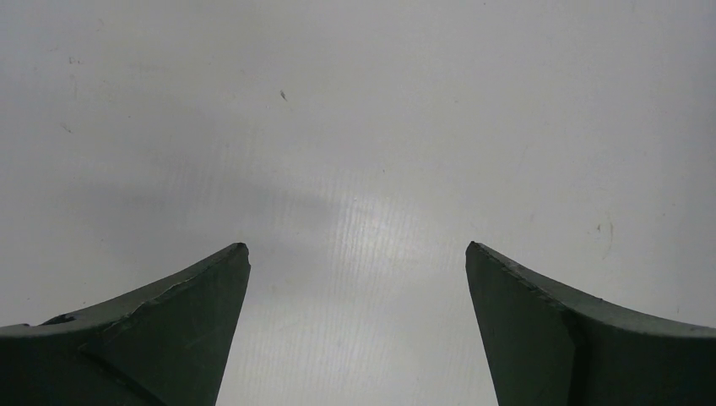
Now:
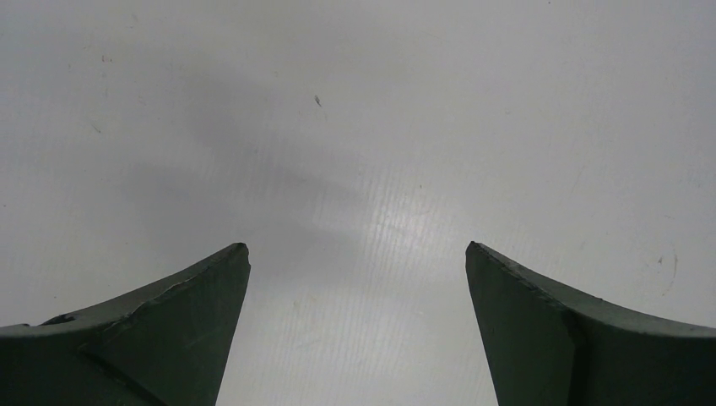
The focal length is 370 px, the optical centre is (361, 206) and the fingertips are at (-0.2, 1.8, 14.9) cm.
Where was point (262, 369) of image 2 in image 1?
[244, 354]
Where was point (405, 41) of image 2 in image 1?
[361, 38]
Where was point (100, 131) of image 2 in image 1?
[70, 130]
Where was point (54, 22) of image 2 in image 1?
[18, 25]
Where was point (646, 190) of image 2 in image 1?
[582, 166]
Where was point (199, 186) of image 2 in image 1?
[173, 181]
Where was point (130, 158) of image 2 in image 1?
[102, 156]
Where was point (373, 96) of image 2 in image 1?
[334, 89]
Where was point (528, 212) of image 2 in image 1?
[481, 191]
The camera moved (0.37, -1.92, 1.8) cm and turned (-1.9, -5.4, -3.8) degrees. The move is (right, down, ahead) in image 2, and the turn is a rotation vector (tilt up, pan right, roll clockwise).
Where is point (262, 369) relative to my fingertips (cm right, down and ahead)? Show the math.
In image 1: (244, 354)
Lens distortion: small
Without the rotation = (244, 354) rotated by (1.9, 5.4, 3.8) degrees = (274, 330)
Shift in y = 330 - 369 = -39 px
Pixels from centre = 330 - 206 = 124 px
Depth = (focal length * move down - pixels from centre * move ahead) / shift = (370 * (-1.92) - 124 * 1.8) / (-39) = (-710.4 - 223.2) / (-39) = -933.6 / (-39) = 23.9 cm
Right of the camera = (x - centre x) * depth / focal length = (262 - 361) * 23.9 / 370 = -6.4 cm
Down from the camera = (y - centre y) * depth / focal length = (369 - 206) * 23.9 / 370 = 10.5 cm
From the fingertips = (right, down, depth) - fingertips = (-6.4, 10.5, 23.9) - (-0.2, 1.8, 14.9) = (-6.2, 8.7, 9.0) cm
Between the fingers? no
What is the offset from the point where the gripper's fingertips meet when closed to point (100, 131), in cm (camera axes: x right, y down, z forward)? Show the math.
In image 1: (70, 130)
Lens distortion: small
Without the rotation = (70, 130) rotated by (1.9, 5.4, 3.8) degrees = (126, 106)
Shift in x = 126 - 100 = 26 px
Pixels from centre = 126 - 361 = -235 px
Depth = (focal length * move right - pixels from centre * move ahead) / shift = (370 * 0.37 - (-235) * 1.8) / 26 = (136.9 - (-423)) / 26 = 559.9 / 26 = 21.5 cm
Right of the camera = (x - centre x) * depth / focal length = (100 - 361) * 21.5 / 370 = -15.2 cm
Down from the camera = (y - centre y) * depth / focal length = (131 - 206) * 21.5 / 370 = -4.4 cm
From the fingertips = (right, down, depth) - fingertips = (-15.2, -4.4, 21.5) - (-0.2, 1.8, 14.9) = (-15.0, -6.2, 6.6) cm
Between the fingers? no
